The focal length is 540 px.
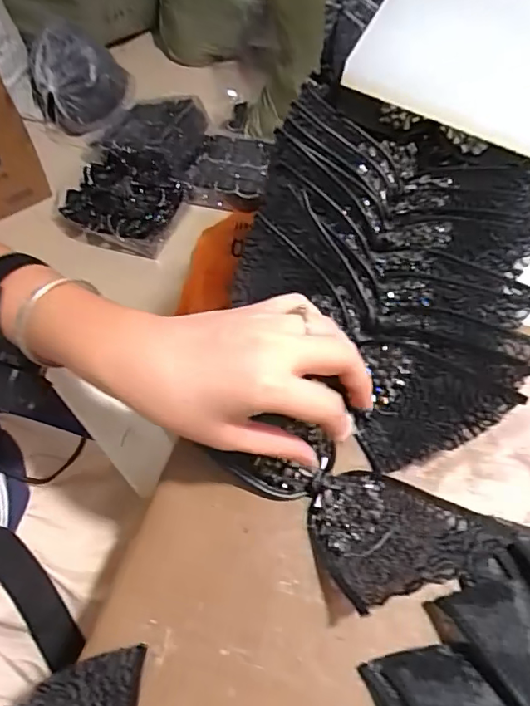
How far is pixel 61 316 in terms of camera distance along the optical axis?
33.0 cm

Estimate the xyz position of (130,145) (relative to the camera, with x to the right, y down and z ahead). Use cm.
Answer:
(-32.5, -50.1, 130.5)

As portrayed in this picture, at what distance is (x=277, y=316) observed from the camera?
311 millimetres

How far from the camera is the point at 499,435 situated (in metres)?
0.381

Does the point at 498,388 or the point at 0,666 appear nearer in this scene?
the point at 498,388

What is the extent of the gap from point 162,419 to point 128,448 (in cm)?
16.6

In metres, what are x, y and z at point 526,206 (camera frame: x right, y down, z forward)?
(0.195, -0.109, 0.403)

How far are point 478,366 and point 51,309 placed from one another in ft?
0.899

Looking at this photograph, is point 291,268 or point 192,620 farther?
point 291,268

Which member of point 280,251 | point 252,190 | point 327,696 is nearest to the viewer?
point 327,696

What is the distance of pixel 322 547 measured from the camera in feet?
1.135

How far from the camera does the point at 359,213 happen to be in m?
0.416

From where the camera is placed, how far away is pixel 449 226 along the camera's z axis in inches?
16.19

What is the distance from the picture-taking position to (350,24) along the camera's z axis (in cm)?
46.3

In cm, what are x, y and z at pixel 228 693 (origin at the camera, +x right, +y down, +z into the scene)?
(-2.2, 20.3, 32.3)

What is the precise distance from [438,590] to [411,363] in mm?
145

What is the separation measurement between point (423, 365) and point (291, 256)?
12.1 centimetres

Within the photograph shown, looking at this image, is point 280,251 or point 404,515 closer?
point 404,515

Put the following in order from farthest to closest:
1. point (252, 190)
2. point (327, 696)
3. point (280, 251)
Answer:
point (252, 190)
point (280, 251)
point (327, 696)

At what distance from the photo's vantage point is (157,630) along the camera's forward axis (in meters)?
0.337

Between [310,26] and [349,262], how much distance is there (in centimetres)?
98.3

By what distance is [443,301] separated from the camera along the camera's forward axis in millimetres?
398

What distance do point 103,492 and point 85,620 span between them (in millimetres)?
109
